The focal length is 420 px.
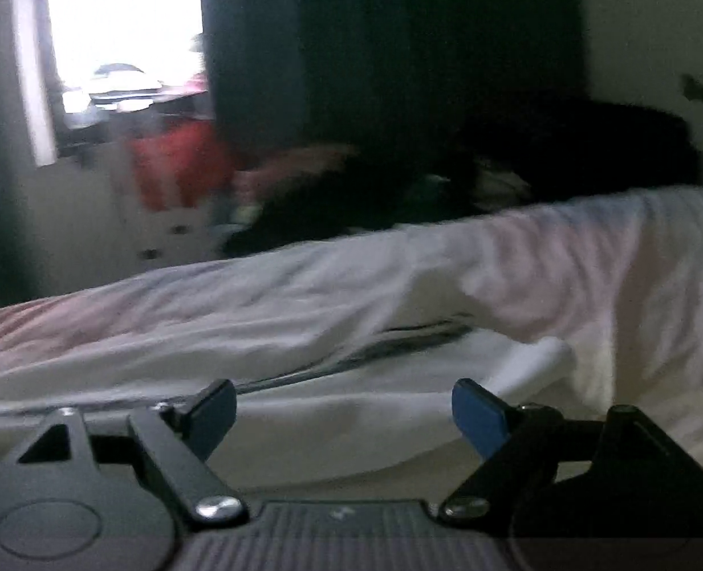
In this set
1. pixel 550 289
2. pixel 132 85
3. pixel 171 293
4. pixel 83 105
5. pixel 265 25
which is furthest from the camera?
pixel 83 105

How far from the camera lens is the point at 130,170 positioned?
100.9cm

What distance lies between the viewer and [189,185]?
48.73 inches

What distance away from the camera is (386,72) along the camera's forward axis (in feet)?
4.37

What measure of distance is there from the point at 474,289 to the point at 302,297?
0.20m

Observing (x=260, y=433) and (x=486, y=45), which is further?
(x=486, y=45)

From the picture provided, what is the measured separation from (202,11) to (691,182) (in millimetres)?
1715

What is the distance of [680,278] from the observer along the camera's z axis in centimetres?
39.9

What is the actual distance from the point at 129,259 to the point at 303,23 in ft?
3.78

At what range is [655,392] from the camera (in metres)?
0.28

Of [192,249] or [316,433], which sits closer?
[316,433]

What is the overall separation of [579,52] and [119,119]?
5.219 ft

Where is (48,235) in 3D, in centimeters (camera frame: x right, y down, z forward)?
(-135.5, -22.8, 153.9)

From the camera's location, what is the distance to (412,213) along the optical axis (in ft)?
3.38

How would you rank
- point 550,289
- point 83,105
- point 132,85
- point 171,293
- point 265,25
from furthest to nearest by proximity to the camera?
1. point 83,105
2. point 265,25
3. point 132,85
4. point 171,293
5. point 550,289

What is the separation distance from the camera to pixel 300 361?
378mm

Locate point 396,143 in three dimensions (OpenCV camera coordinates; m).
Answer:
(0.159, -0.501, 1.433)

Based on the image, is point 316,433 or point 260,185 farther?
point 260,185

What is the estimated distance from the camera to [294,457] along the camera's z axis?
0.27 m

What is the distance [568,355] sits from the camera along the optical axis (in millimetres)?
287

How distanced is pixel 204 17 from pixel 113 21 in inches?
21.36

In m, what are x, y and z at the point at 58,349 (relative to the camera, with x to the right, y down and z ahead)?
(-0.363, 0.078, 0.431)

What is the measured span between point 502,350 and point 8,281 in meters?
2.08
